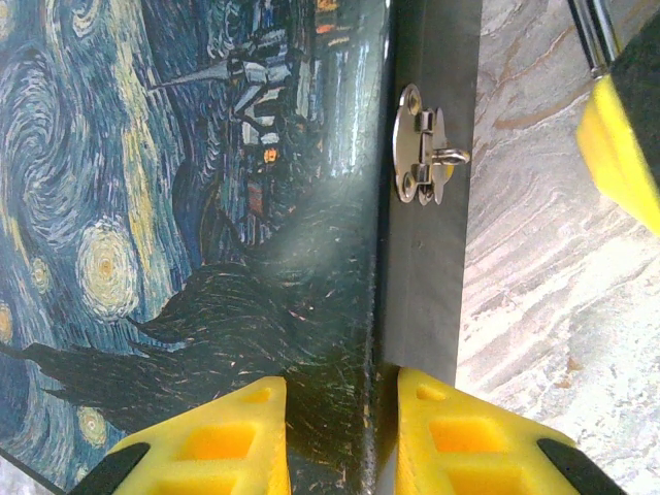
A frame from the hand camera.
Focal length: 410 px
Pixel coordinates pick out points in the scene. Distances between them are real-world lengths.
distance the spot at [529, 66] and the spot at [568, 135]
2.7 cm
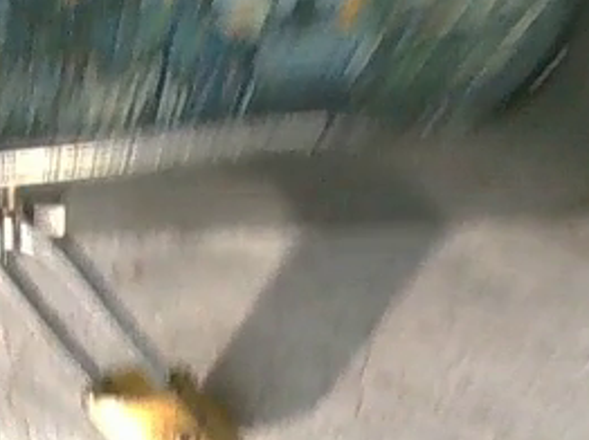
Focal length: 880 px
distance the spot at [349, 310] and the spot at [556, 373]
5.1 cm
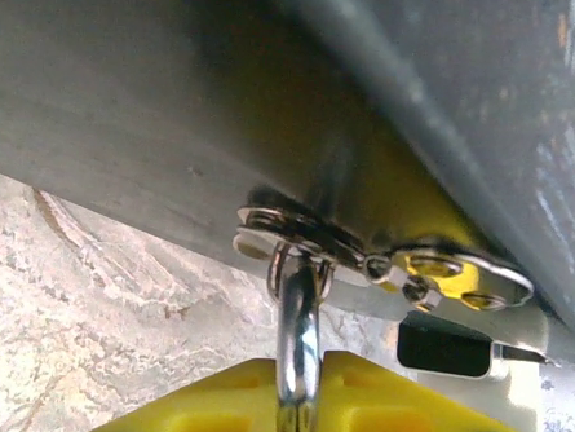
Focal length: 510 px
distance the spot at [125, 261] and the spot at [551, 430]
67.4 cm
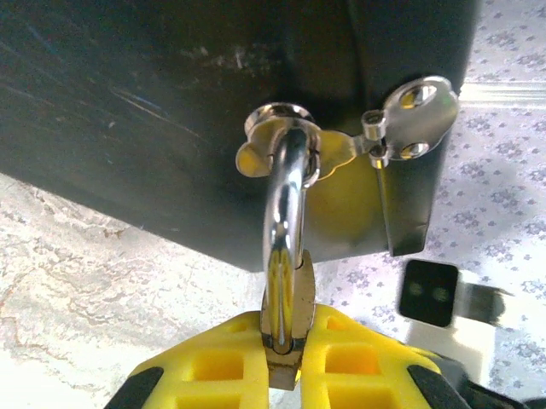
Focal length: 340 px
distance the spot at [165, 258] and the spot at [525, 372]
68.9 cm
